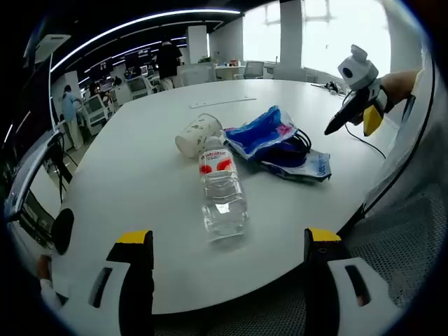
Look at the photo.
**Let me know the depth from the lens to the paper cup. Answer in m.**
0.26 m.

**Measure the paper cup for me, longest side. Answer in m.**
0.10 m.

